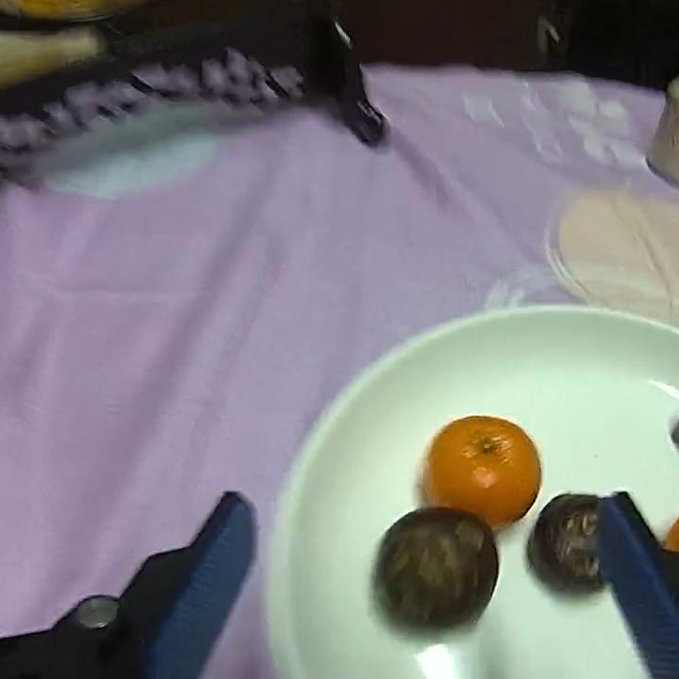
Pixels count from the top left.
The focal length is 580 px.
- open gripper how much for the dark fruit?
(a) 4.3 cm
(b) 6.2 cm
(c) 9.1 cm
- (a) 4.3 cm
